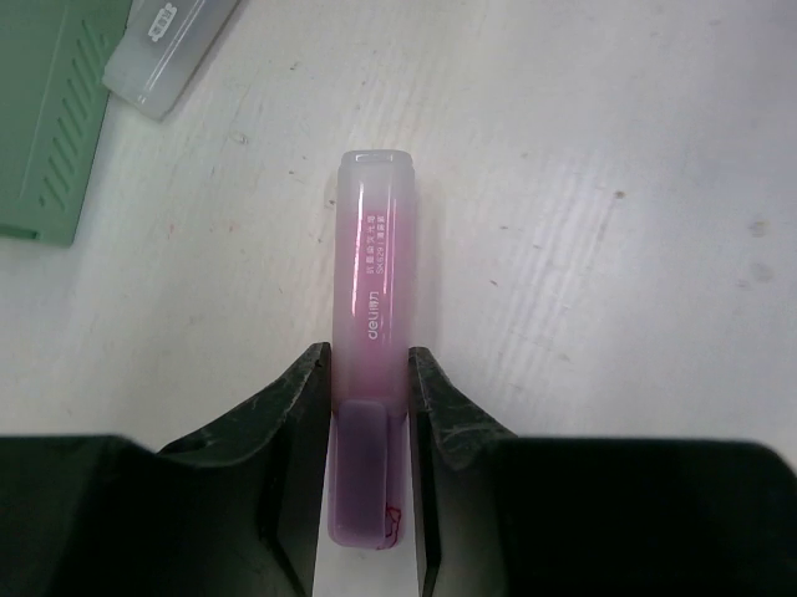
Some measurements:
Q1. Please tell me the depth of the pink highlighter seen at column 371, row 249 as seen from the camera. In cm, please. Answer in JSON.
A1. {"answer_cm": 13.8}

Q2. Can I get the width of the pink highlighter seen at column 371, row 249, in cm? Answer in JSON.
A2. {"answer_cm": 2.1}

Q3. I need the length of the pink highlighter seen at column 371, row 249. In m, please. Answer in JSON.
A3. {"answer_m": 0.112}

